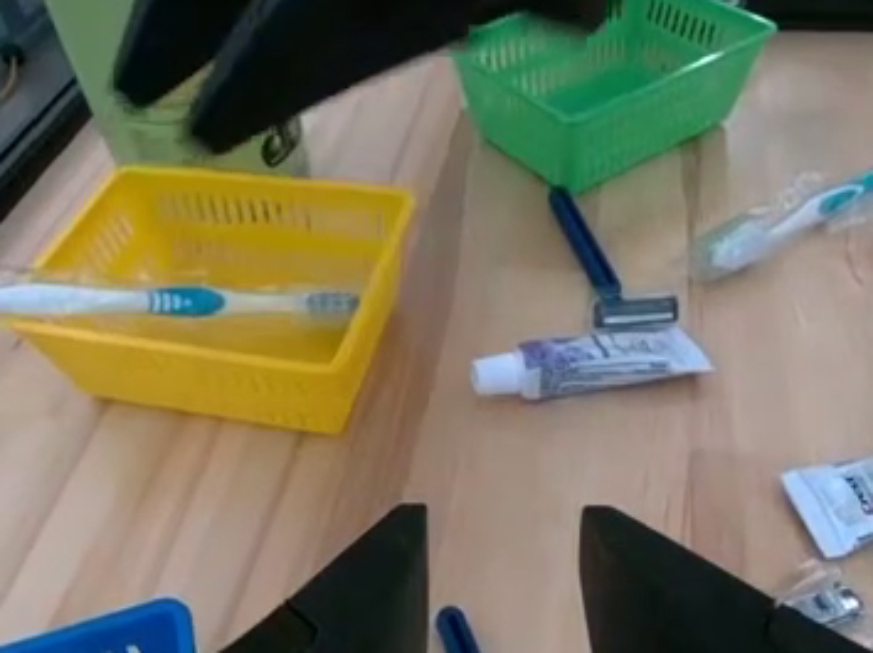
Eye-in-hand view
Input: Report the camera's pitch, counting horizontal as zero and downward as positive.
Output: 44°.
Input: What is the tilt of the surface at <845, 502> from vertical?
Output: 77°.
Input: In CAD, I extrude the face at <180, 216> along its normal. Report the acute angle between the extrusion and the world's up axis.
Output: 80°.
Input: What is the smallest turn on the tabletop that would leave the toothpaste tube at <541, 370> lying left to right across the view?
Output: 13°.
